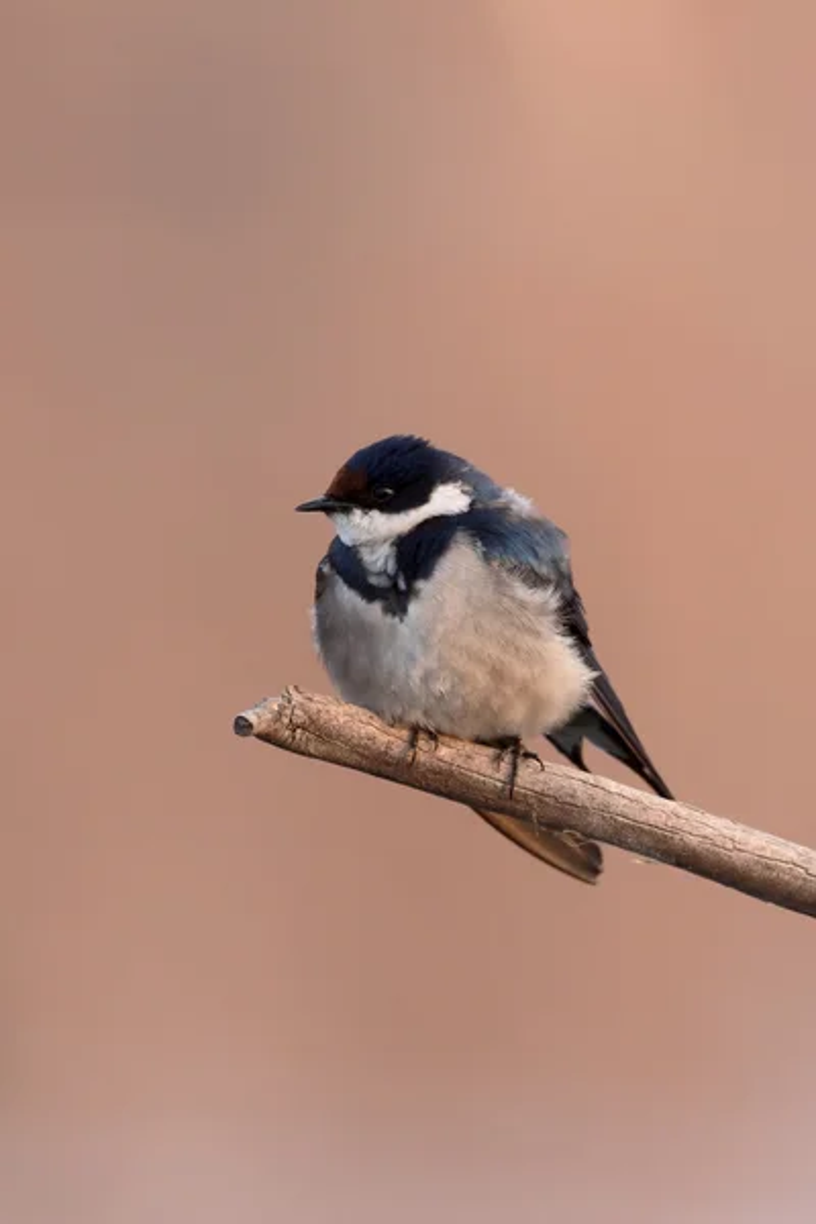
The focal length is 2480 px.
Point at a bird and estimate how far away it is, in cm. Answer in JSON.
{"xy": [464, 623], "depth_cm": 58.3}
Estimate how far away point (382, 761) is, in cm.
52.8
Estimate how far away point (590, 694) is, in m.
0.622
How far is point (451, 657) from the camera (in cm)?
58.2
